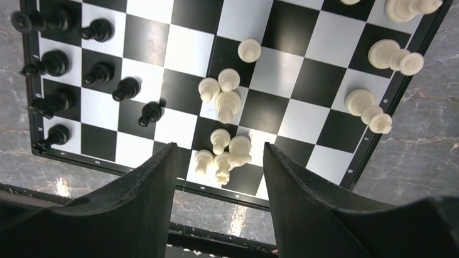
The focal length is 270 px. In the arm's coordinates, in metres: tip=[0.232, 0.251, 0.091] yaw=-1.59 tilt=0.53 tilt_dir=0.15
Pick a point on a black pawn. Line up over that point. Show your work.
Black pawn: at (59, 132)
Where the gripper would land: (225, 127)
Offset right in the picture ≈ -0.141 m
Offset up in the picture ≈ -0.020 m
Picture right, in the arm's axes = (cos(yaw), sin(yaw)) = (cos(-1.59), sin(-1.59)) = (-0.019, -1.000)
Picture up, in the arm's axes = (-sin(yaw), cos(yaw)) = (1.000, -0.019)
Move = offset right × picture right + offset up × picture up = -0.141 × (-0.019, -1.000) + (-0.020) × (1.000, -0.019) = (-0.017, 0.141) m
Target = tip + move = (0.232, 0.251) + (-0.017, 0.141) = (0.215, 0.392) m
Distance to move = √((-0.017)² + 0.141²) = 0.142 m
Lined up already (within 0.02 m)? 0.142 ≥ 0.02, so no
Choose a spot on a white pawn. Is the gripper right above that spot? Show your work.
White pawn: at (408, 4)
Where the gripper would land: (225, 127)
Offset right in the picture ≈ 0.108 m
Offset up in the picture ≈ 0.075 m
Picture right, in the arm's axes = (cos(yaw), sin(yaw)) = (cos(-1.59), sin(-1.59)) = (-0.019, -1.000)
Picture up, in the arm's axes = (-sin(yaw), cos(yaw)) = (1.000, -0.019)
Move = offset right × picture right + offset up × picture up = 0.108 × (-0.019, -1.000) + 0.075 × (1.000, -0.019) = (0.073, -0.109) m
Target = tip + move = (0.232, 0.251) + (0.073, -0.109) = (0.305, 0.142) m
Distance to move = √(0.073² + (-0.109)²) = 0.131 m
Lined up (within 0.02 m)? 0.131 ≥ 0.02, so no
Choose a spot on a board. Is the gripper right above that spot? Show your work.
Board: at (183, 11)
Where the gripper would land: (225, 127)
Offset right in the picture ≈ -0.030 m
Offset up in the picture ≈ 0.072 m
Picture right, in the arm's axes = (cos(yaw), sin(yaw)) = (cos(-1.59), sin(-1.59)) = (-0.019, -1.000)
Picture up, in the arm's axes = (-sin(yaw), cos(yaw)) = (1.000, -0.019)
Move = offset right × picture right + offset up × picture up = -0.030 × (-0.019, -1.000) + 0.072 × (1.000, -0.019) = (0.073, 0.029) m
Target = tip + move = (0.232, 0.251) + (0.073, 0.029) = (0.305, 0.280) m
Distance to move = √(0.073² + 0.029²) = 0.079 m
Lined up (within 0.02 m)? 0.079 ≥ 0.02, so no
